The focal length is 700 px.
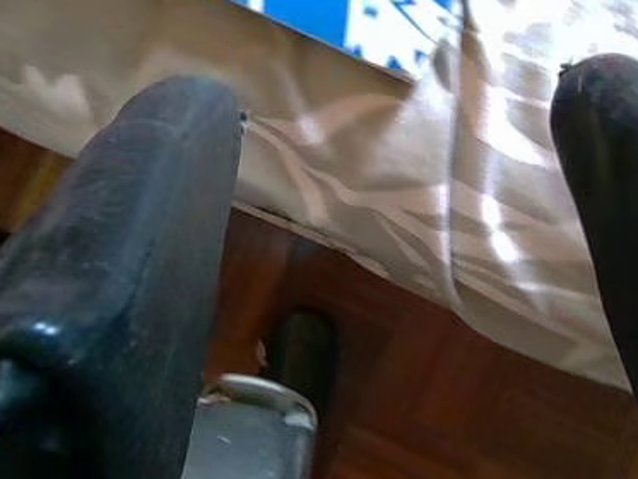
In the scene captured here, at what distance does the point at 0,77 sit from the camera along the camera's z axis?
12.00 inches

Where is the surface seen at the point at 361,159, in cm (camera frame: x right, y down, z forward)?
(1.7, -3.2, 27.2)

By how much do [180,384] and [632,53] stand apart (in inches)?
9.59

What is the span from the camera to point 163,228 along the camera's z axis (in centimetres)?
6.5

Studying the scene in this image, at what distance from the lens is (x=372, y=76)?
259 mm

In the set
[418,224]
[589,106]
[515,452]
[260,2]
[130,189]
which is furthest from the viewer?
[515,452]

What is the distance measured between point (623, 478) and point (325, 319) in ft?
1.163

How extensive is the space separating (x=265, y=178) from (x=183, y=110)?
0.215 metres

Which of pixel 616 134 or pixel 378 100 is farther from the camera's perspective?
pixel 378 100

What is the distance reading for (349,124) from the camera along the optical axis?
26.7cm

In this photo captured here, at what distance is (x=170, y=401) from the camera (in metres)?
0.072

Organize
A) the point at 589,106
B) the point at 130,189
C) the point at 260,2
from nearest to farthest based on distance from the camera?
the point at 130,189 → the point at 589,106 → the point at 260,2

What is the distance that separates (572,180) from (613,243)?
16 millimetres

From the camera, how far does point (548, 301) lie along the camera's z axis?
0.972ft

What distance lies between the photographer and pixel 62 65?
289 mm

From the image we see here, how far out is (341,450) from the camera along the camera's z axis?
0.727 m

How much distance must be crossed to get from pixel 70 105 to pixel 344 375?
480 millimetres

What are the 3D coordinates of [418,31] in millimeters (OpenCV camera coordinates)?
(36, -77, 245)

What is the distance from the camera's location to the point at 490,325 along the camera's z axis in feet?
1.058

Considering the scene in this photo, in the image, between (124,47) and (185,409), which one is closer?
(185,409)

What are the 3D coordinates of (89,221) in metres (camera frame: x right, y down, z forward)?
(-0.020, -0.002, 0.063)

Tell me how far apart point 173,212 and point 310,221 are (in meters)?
0.235

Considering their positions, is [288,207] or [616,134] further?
[288,207]
